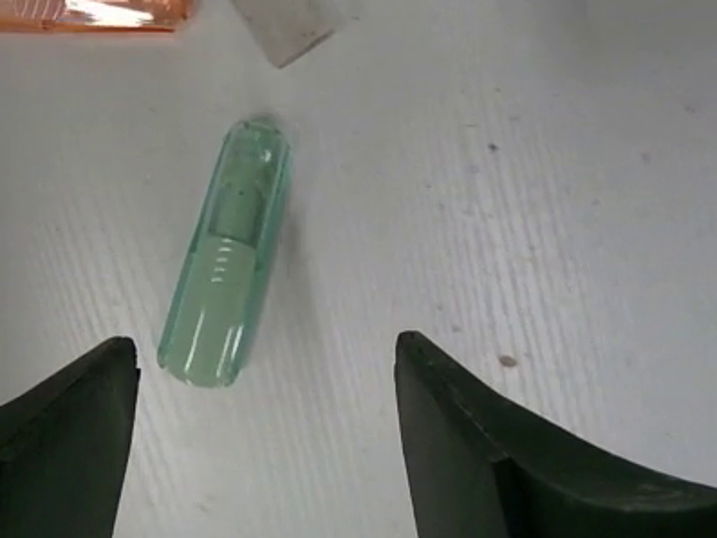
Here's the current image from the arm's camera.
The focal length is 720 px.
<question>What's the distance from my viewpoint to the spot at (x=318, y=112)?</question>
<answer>224 millimetres</answer>
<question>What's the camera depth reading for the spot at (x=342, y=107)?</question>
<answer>225 millimetres</answer>
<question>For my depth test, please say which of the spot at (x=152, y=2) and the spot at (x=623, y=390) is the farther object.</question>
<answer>The spot at (x=623, y=390)</answer>
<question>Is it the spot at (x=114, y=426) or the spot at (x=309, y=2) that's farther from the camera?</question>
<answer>The spot at (x=309, y=2)</answer>
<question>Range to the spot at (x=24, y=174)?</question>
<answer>221 millimetres</answer>
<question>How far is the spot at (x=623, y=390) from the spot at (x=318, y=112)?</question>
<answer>137 millimetres</answer>
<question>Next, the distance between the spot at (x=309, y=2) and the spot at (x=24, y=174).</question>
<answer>106 millimetres</answer>
